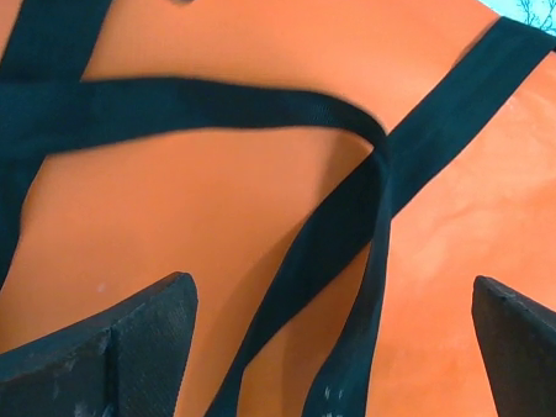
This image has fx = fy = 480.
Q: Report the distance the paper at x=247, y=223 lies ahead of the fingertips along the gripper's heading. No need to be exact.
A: ~4 cm.
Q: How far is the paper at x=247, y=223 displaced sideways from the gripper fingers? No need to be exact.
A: Left: 3 cm.
